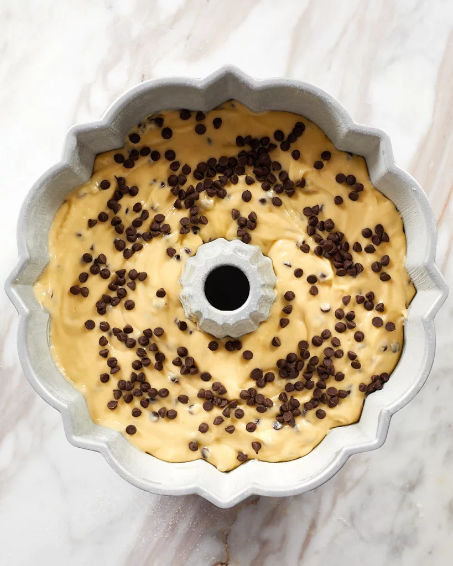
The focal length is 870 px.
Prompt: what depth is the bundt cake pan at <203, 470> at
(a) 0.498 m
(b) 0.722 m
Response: a

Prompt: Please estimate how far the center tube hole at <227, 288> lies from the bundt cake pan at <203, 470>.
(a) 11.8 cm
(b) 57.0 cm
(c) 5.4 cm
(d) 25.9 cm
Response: a

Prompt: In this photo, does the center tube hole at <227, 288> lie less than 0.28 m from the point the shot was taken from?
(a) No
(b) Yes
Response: a

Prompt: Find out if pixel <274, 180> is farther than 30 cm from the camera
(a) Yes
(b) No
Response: a

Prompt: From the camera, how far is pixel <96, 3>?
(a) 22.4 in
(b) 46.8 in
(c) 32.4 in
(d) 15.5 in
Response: a

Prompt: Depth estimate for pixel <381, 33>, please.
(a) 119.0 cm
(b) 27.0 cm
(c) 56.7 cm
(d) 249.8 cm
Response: c

